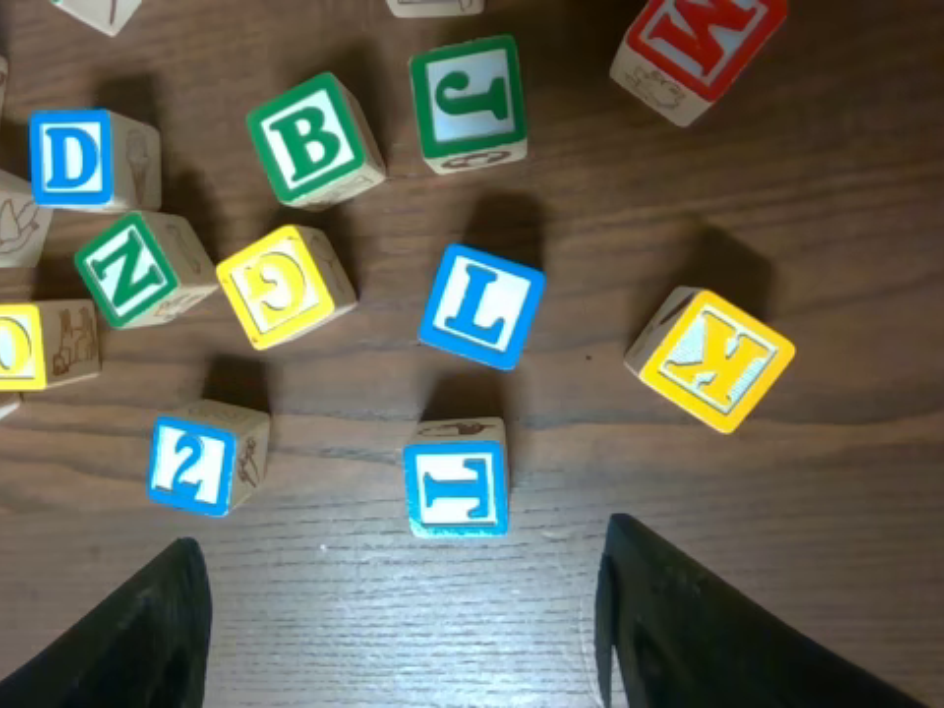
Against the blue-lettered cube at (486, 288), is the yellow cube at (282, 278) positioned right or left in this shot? Left
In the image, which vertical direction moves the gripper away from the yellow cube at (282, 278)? Down
